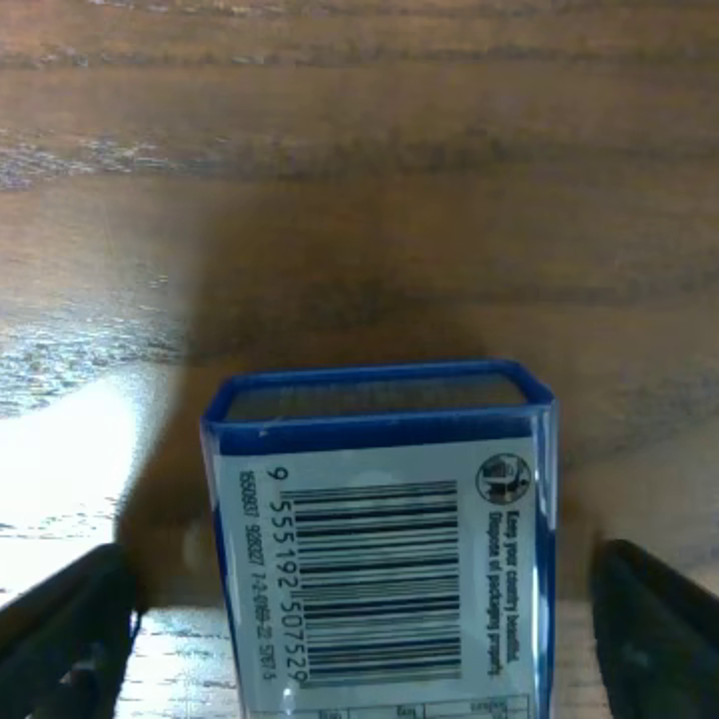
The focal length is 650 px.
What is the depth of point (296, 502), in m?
0.071
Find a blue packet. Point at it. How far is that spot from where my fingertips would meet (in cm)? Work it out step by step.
Where the fingertips would meet: at (352, 594), depth ≈ 9.5 cm
Blue packet: at (384, 482), depth ≈ 7.0 cm
Forward = object depth − fingertip depth = 7.0 − 9.5 = -2.5 cm
Right of the fingertips ≈ 0.4 cm
Down from the fingertips ≈ -2.1 cm
Straight-line distance = √(forward² + right² + down²) = √((-2.5)² + 0.4² + (-2.1)²) = 3.3 cm
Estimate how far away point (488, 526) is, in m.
0.071
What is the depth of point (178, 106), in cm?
8.3
